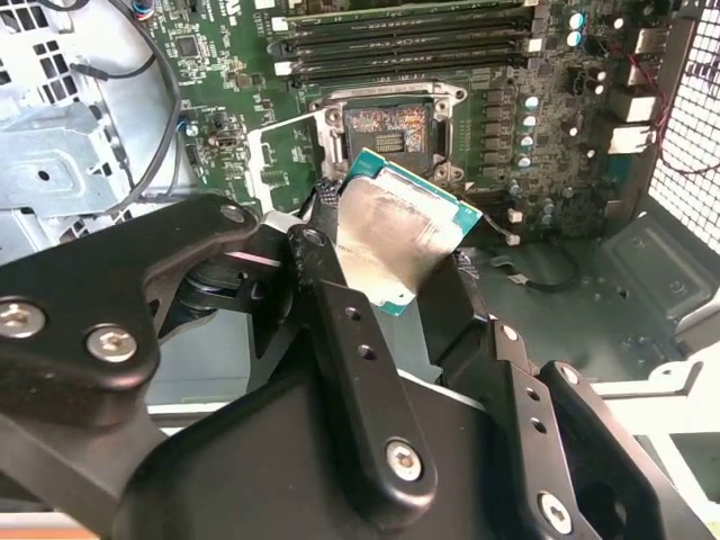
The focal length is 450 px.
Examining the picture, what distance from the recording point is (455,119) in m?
0.297

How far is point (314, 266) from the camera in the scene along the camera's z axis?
10.1 centimetres

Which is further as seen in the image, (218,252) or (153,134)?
(153,134)

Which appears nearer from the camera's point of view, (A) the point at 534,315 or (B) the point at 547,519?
(B) the point at 547,519

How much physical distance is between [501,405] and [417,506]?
1.52 inches

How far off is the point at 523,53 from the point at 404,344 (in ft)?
0.629

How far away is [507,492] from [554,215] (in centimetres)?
30.3

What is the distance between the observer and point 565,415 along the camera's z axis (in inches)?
4.08

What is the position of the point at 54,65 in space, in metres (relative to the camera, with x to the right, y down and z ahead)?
(-0.190, -0.127, 0.276)

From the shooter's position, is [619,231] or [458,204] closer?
[458,204]

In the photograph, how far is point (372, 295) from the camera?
0.523ft

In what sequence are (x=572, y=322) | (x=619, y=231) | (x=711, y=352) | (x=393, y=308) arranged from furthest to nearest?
(x=619, y=231) → (x=572, y=322) → (x=711, y=352) → (x=393, y=308)

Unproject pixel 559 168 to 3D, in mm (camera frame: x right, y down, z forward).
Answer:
(143, -71, 315)

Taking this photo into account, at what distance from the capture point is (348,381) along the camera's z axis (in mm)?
70

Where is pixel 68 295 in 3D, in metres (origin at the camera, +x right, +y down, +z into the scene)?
(-0.042, 0.004, 0.064)

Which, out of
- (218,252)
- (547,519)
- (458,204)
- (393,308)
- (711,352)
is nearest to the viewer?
(547,519)

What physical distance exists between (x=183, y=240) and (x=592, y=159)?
307 millimetres

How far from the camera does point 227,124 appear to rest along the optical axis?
30.2 cm

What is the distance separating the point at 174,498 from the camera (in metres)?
0.051

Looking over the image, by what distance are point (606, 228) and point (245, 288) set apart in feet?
1.028

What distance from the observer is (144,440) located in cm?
6.1

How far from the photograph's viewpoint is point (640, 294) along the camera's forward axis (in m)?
0.258

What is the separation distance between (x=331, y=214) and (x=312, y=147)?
7.56 inches
